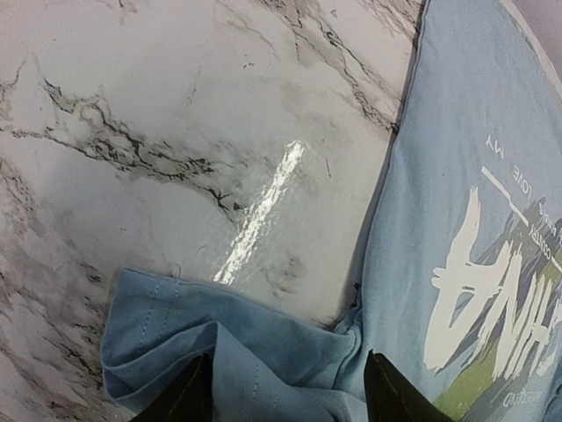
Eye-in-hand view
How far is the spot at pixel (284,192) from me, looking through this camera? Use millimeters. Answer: Estimated at 121 mm.
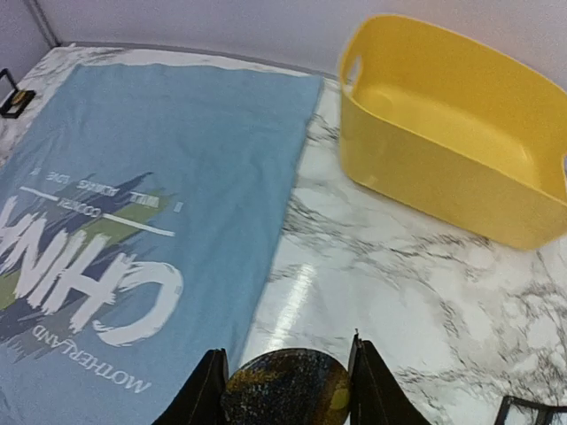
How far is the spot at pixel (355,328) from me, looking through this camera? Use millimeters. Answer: Estimated at 255 mm.
